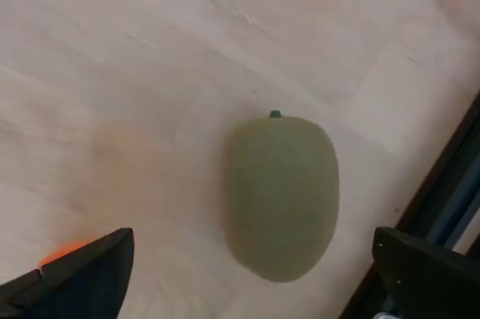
To line the gripper up with the pale green oval fruit at (282, 179), it should move 1.5 cm to the right and 0.9 cm up.
Measured along the approach axis, the fingertips are short of the pale green oval fruit at (282, 179) by 3.4 cm.
